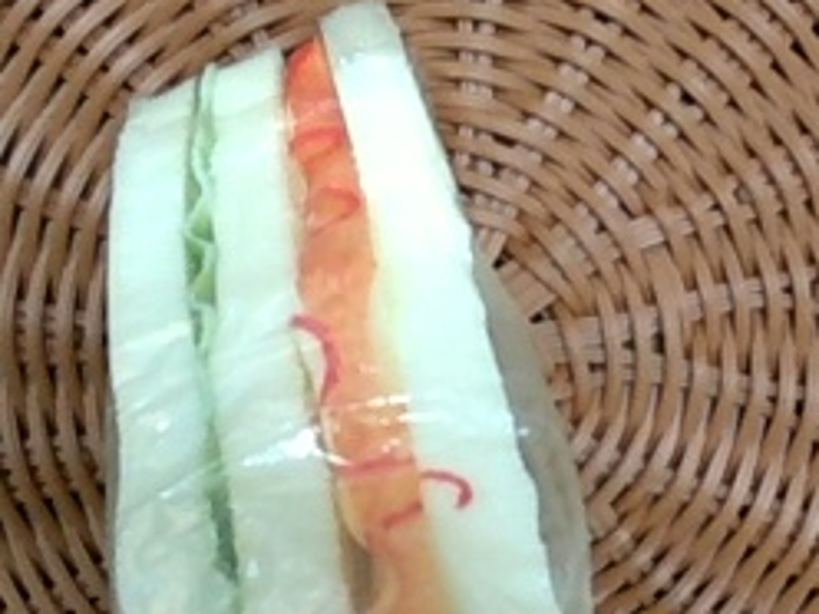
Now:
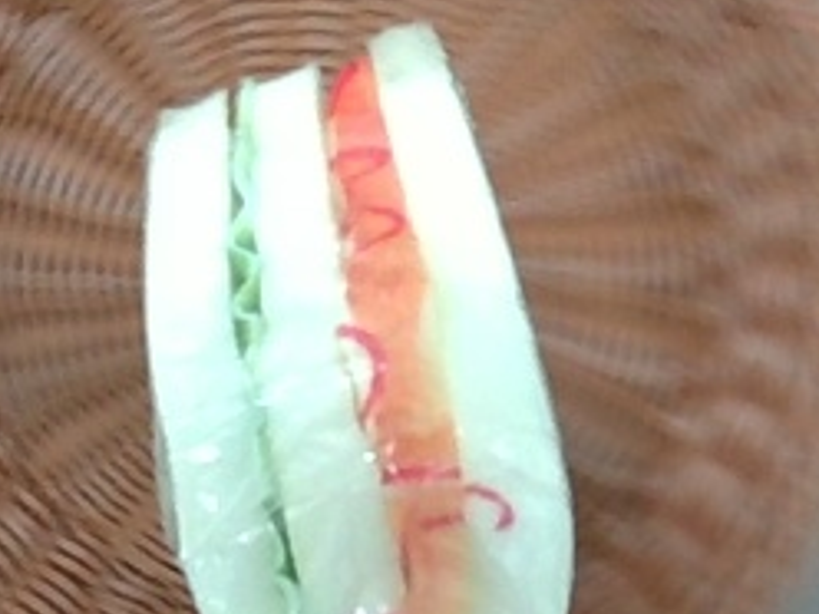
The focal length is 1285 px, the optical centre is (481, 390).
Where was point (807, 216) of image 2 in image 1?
out of view
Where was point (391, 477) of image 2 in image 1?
moved
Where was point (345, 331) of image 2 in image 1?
moved
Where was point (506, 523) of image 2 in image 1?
moved
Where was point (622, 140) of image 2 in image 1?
out of view
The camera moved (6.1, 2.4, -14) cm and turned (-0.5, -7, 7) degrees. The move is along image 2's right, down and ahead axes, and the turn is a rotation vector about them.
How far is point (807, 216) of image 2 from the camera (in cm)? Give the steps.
Same point in image 1: out of view, so can't triangulate
Depth ≈ 32.1 cm
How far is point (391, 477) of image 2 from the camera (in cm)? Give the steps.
Same point in image 1: it moved, so can't triangulate
Depth ≈ 16.0 cm
